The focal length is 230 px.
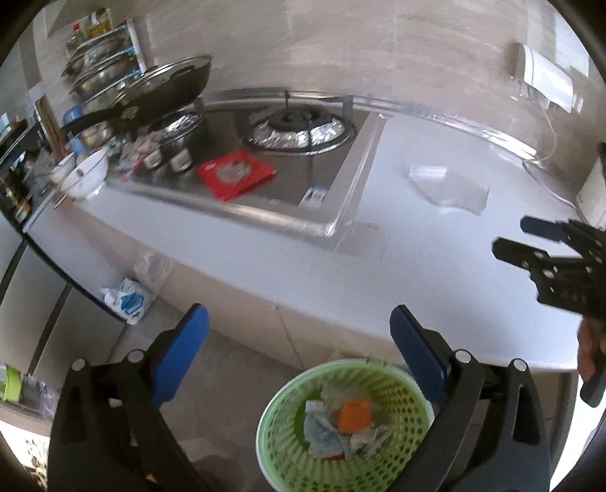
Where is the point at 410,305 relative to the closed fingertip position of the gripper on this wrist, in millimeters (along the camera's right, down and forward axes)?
(109, 23, 74)

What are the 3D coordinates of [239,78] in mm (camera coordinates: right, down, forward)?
(-194, -552, 601)

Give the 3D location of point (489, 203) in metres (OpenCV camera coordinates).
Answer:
(0.314, -0.070, 0.283)

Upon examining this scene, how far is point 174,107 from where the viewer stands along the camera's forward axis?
436 millimetres

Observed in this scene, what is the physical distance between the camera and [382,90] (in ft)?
1.606

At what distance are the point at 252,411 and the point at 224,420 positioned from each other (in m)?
0.150

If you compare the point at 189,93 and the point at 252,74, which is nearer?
the point at 189,93

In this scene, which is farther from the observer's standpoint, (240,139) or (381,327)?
(240,139)

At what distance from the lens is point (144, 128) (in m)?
0.503

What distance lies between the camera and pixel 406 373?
0.940 feet

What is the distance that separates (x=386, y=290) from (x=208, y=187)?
28.4 cm

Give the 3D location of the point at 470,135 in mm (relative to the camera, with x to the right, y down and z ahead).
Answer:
(454, -293, 438)

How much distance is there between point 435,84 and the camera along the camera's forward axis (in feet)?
1.337

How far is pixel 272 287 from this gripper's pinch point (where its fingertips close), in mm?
103

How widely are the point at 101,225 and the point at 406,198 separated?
22.56 inches

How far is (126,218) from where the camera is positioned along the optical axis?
32.6 centimetres

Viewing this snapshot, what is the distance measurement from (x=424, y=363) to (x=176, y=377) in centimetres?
9.7

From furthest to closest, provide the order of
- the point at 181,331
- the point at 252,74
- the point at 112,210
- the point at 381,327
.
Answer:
1. the point at 252,74
2. the point at 112,210
3. the point at 381,327
4. the point at 181,331

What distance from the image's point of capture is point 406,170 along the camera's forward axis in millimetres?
338

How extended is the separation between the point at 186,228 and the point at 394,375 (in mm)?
368

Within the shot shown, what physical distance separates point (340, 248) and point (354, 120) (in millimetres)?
347

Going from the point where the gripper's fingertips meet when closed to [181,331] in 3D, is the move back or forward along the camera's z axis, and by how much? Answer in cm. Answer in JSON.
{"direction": "back", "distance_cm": 4.9}

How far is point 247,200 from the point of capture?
301mm

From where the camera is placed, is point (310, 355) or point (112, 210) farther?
point (310, 355)

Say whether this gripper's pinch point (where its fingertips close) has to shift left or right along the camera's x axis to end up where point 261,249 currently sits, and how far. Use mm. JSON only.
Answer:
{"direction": "left", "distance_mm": 42}

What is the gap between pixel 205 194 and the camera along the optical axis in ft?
1.054

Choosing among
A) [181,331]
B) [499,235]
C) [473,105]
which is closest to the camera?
[181,331]
